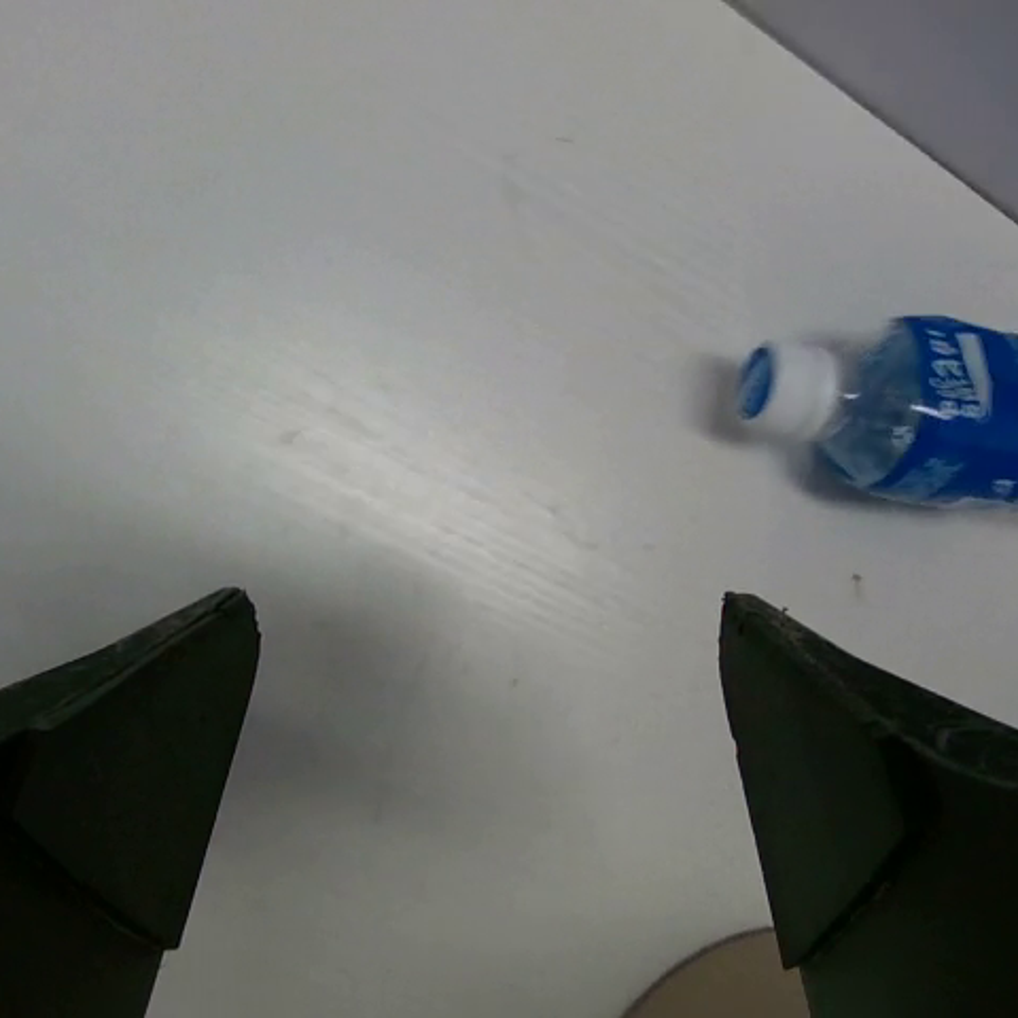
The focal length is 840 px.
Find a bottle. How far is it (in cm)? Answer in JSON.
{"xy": [957, 414], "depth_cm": 25.8}
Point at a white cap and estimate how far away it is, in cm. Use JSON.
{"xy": [792, 380], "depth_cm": 26.6}
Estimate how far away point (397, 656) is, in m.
0.272
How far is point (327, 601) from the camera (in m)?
0.266
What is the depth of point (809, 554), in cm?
31.4
